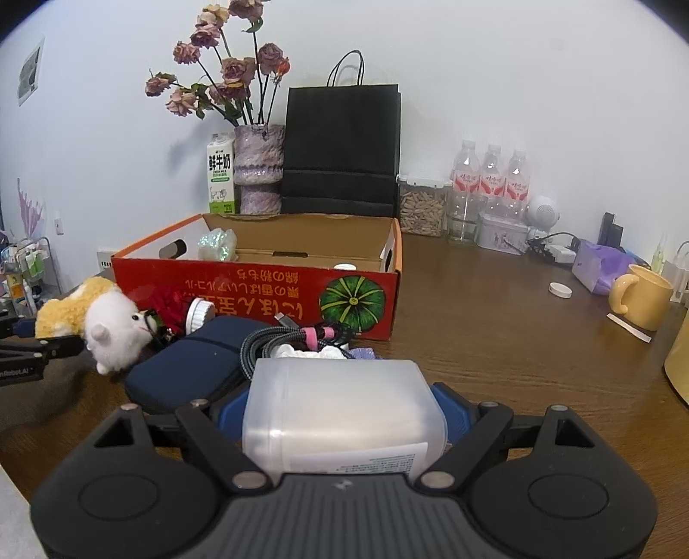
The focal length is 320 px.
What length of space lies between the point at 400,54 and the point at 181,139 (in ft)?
2.242

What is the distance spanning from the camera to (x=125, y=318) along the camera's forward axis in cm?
21.8

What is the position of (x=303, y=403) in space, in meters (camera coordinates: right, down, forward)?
(-0.012, 0.027, 0.090)

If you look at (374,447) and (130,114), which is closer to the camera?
(374,447)

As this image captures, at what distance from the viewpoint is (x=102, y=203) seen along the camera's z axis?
984 millimetres

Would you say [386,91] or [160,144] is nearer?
[386,91]

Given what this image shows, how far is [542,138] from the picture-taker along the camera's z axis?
0.582 metres

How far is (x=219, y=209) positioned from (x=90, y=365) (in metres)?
0.622

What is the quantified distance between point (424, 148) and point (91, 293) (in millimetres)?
723

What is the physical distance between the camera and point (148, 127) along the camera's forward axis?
0.800 m

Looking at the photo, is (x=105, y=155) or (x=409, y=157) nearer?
(x=409, y=157)

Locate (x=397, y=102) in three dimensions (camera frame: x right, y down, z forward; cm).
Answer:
(10.5, -42.2, 54.5)

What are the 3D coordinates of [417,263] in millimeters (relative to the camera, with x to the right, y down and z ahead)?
(117, -76, 510)

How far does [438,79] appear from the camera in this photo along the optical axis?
0.586m

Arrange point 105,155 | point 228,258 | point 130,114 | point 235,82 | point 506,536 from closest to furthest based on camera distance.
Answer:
point 506,536 → point 228,258 → point 235,82 → point 130,114 → point 105,155

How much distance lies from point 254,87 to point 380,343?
0.692m

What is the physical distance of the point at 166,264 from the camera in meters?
0.293

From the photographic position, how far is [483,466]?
64 mm

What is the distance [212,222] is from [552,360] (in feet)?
1.771

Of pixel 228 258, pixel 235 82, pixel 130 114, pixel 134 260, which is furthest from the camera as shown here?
pixel 130 114

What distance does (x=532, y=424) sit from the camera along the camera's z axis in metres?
0.081

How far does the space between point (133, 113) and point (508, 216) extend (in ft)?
4.019

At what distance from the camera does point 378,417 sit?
8.8 centimetres
